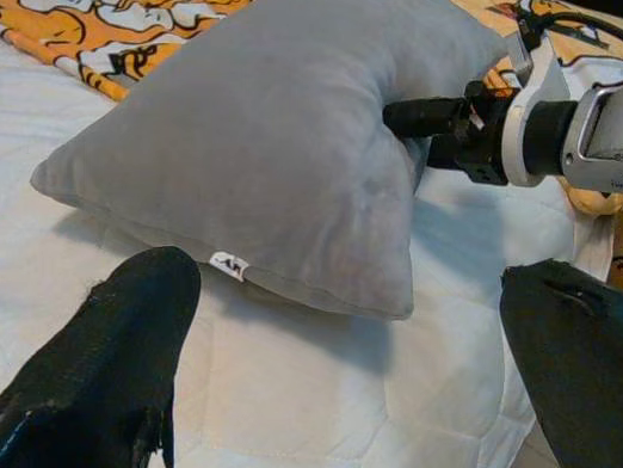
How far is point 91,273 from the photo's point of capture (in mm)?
352

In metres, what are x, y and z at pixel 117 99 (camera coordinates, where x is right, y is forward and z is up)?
(-0.210, 0.527, 0.145)

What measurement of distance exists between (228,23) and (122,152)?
0.437ft

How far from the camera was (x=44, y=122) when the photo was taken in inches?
19.26

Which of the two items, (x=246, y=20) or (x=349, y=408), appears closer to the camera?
(x=349, y=408)

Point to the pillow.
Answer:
(281, 130)

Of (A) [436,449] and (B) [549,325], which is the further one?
(A) [436,449]

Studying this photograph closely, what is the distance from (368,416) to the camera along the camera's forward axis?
302mm

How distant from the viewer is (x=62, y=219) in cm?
39.1

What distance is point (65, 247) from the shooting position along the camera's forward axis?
0.369 m

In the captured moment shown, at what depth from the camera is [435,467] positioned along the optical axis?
303 mm

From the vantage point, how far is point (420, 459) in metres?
0.300

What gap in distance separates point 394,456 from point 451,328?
0.360 ft

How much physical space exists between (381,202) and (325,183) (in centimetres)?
3.6

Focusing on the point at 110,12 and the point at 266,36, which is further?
the point at 110,12

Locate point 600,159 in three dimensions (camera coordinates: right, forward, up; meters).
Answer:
(0.161, 0.271, 0.041)

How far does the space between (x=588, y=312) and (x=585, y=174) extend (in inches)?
9.60

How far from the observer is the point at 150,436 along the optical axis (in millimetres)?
77
